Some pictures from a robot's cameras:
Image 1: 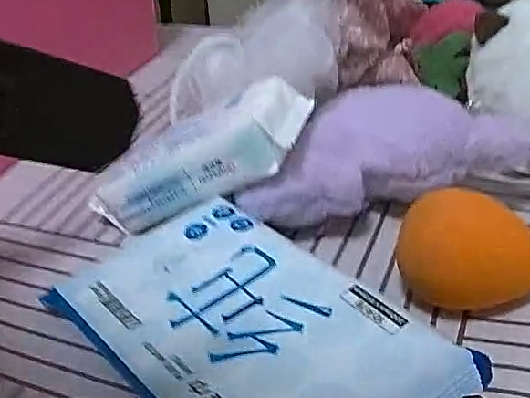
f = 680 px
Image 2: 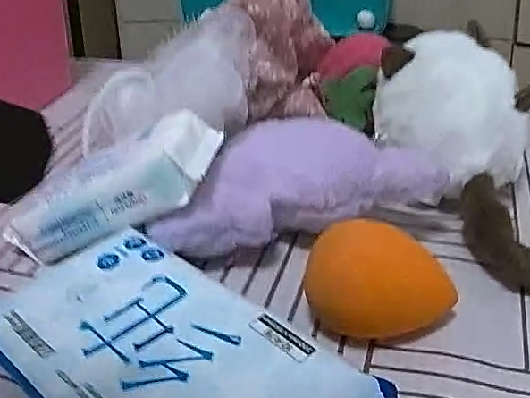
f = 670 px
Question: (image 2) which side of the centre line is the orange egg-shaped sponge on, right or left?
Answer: right

